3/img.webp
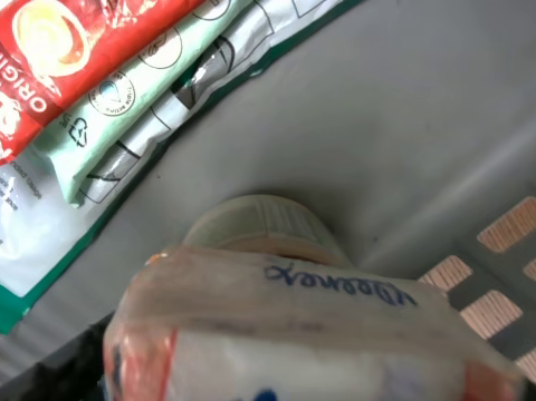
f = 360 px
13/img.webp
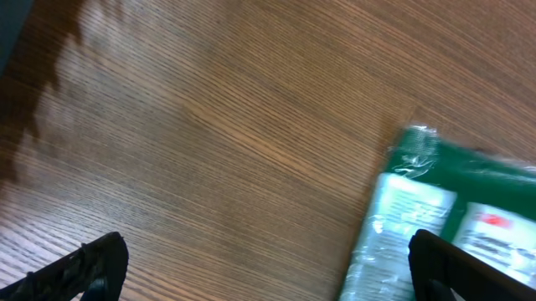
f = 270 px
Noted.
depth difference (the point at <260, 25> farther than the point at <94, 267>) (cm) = 13.0
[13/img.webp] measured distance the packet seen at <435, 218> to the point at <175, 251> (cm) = 21.8
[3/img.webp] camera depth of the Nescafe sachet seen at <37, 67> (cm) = 9.0
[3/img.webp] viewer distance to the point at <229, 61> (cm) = 11.5
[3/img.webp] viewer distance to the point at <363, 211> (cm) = 15.2
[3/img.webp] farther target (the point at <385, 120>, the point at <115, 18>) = point at <385, 120>
